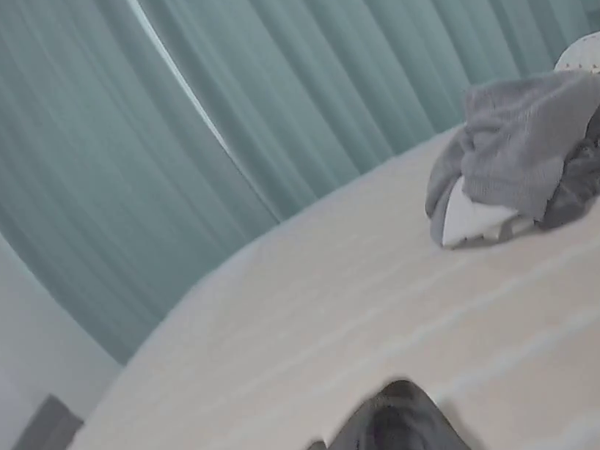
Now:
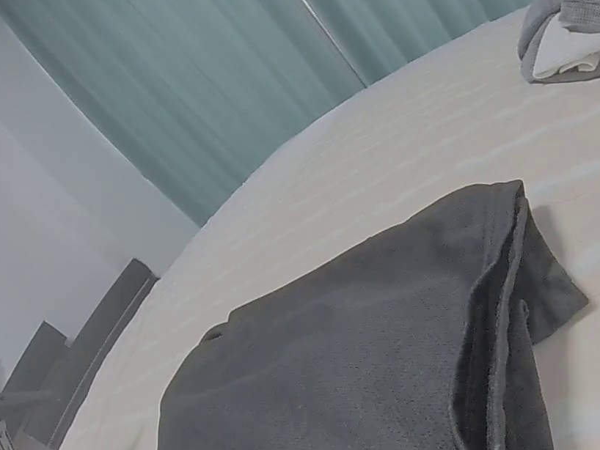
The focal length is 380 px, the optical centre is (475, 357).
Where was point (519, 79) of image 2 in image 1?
[430, 241]
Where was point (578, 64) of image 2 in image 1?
[483, 232]
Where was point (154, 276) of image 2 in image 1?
[74, 418]
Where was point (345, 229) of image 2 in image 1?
[282, 412]
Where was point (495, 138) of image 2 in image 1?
[415, 317]
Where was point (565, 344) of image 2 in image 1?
out of view
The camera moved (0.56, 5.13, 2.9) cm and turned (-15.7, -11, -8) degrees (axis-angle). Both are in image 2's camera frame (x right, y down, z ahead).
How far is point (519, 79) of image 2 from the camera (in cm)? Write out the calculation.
In image 1: (430, 241)
Lens distortion: too large to triangulate
Depth by eye ≈ 36.6 cm
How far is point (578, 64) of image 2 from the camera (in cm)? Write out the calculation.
In image 1: (483, 232)
Lens distortion: too large to triangulate
Depth by eye ≈ 27.8 cm
